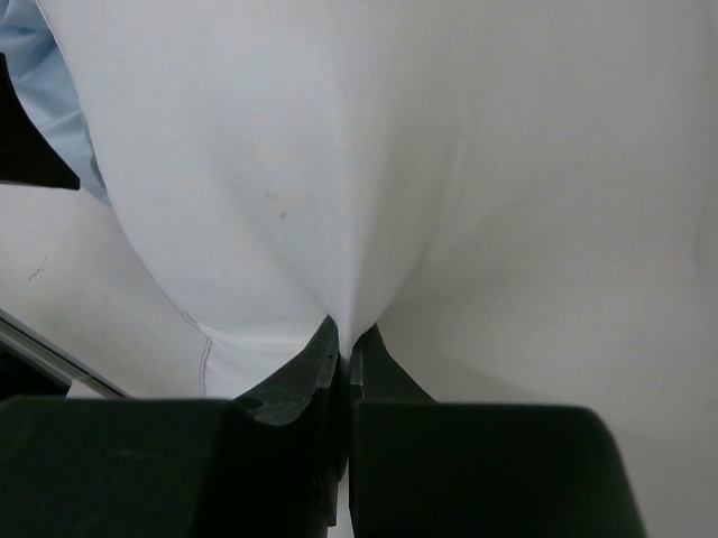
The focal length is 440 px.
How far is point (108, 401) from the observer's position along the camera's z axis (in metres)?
0.034

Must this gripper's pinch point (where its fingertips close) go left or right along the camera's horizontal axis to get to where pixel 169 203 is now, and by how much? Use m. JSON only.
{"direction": "left", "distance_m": 0.077}

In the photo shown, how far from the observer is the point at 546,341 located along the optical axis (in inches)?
12.61

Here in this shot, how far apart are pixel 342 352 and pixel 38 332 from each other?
1.972 feet

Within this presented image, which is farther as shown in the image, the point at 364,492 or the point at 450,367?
the point at 450,367

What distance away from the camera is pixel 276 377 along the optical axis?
0.088 meters

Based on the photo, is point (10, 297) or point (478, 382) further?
point (10, 297)

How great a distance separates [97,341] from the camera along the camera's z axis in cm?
51.4

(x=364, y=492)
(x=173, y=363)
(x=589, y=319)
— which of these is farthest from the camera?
(x=173, y=363)

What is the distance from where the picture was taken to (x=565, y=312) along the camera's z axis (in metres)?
0.317

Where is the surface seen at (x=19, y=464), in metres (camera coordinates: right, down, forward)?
(-0.025, 0.014, 0.031)

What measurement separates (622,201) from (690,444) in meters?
0.189

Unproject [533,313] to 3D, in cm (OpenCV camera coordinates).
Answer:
(11.9, 3.4, 31.9)

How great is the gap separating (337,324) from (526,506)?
101 millimetres

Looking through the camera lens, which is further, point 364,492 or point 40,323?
point 40,323

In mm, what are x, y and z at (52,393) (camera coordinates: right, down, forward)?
(-380, 154, 521)

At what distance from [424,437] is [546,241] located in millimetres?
298

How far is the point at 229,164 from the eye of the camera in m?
0.169

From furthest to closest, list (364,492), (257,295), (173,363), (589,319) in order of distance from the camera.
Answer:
(173,363) → (589,319) → (257,295) → (364,492)

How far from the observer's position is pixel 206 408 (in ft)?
0.111

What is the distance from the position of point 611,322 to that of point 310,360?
0.289 m

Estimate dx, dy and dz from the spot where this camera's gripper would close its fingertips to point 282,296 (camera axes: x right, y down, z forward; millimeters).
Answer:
(-28, -7, 21)

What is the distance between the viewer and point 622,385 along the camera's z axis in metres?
0.319

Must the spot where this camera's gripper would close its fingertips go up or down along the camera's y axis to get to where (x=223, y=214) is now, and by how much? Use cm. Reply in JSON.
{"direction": "up", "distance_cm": 3.9}

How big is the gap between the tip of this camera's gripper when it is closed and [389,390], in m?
0.068

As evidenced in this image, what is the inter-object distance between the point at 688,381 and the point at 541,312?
121 millimetres

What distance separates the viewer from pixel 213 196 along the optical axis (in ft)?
0.570
